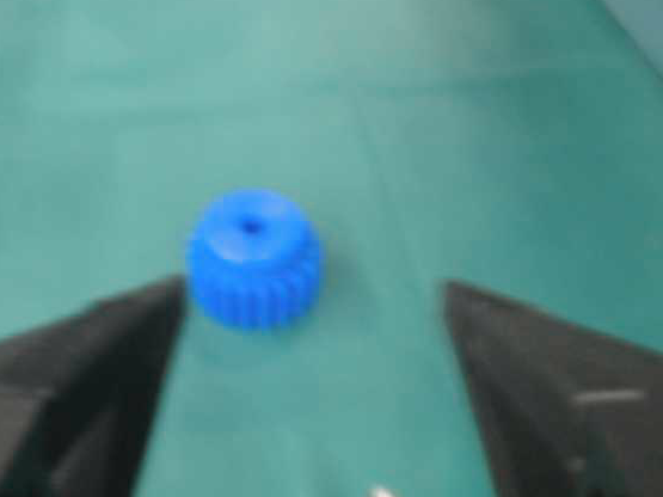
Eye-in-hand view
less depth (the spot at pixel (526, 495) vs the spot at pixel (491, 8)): The spot at pixel (526, 495)
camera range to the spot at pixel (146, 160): 466mm
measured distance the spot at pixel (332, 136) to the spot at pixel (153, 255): 143mm
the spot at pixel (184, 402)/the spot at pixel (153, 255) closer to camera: The spot at pixel (184, 402)
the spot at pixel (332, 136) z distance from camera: 489mm
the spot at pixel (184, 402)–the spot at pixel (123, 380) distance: 234mm
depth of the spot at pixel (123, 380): 120mm
